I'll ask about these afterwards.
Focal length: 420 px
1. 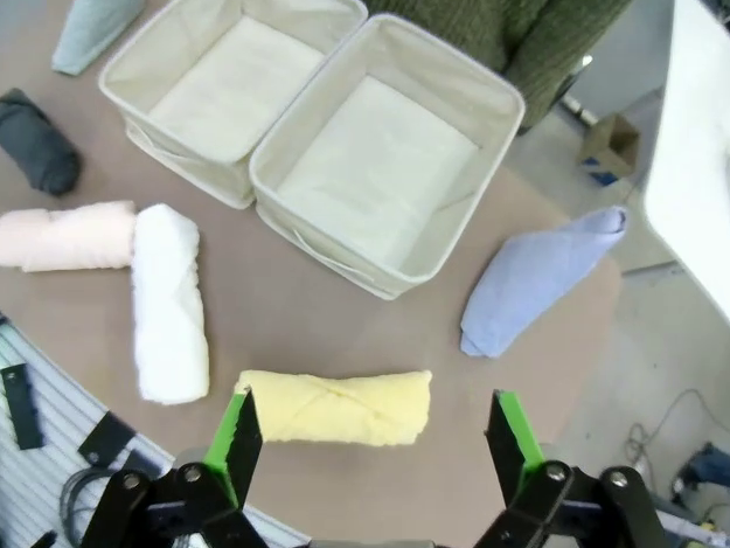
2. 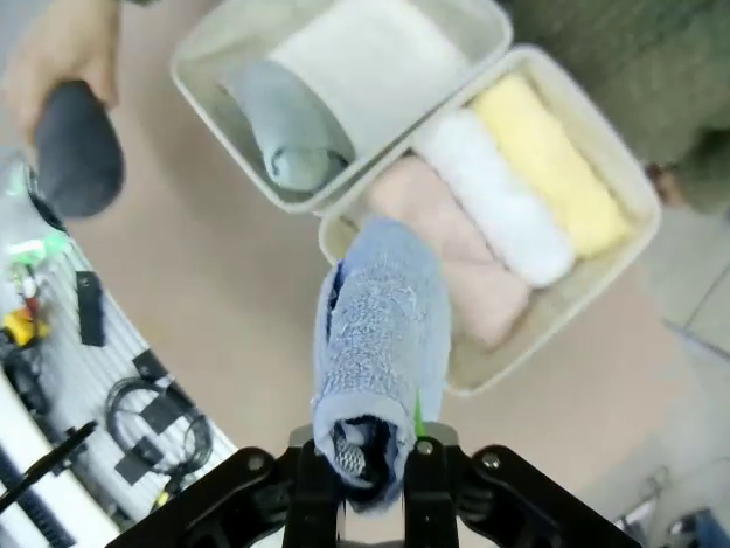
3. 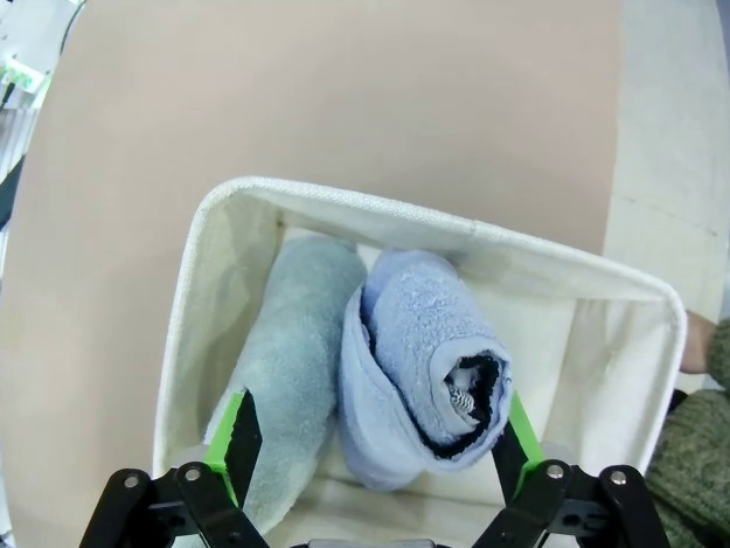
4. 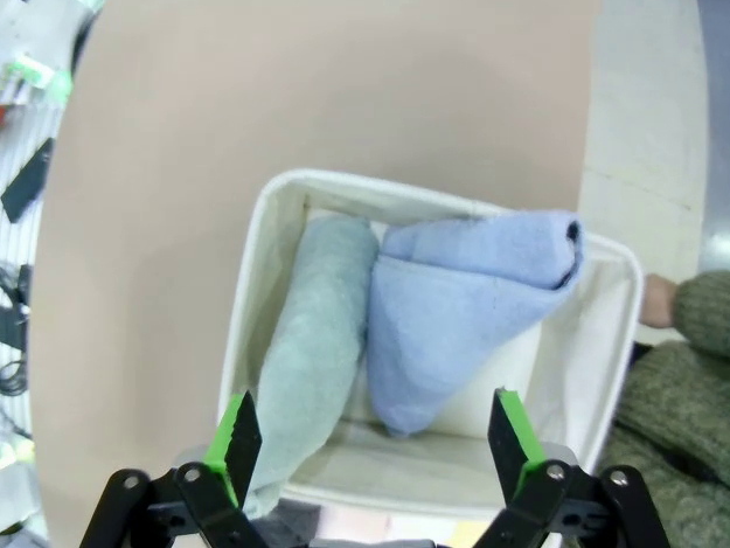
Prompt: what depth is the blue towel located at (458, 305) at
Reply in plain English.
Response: The depth of the blue towel located at (458, 305) is 27.4 cm.

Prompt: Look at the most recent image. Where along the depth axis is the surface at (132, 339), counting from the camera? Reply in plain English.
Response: The camera's distance to the surface at (132, 339) comes out to 40.5 cm.

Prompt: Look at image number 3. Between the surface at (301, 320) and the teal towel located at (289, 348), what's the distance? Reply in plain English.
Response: The 3D distance between the surface at (301, 320) and the teal towel located at (289, 348) comes to 2.1 cm.

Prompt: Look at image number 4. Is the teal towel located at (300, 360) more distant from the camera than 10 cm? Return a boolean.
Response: True

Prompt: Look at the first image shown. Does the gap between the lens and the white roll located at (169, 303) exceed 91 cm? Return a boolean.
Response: False

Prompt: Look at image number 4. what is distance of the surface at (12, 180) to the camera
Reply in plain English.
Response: The photo places the surface at (12, 180) at a depth of 51.7 cm.

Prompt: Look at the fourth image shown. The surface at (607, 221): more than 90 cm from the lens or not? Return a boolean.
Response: True

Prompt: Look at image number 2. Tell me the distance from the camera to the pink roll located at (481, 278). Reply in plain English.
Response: From where the picture was taken, the pink roll located at (481, 278) is about 41.9 cm away.

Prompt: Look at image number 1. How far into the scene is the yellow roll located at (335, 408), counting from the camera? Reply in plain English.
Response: The depth at the yellow roll located at (335, 408) is 43.9 cm.

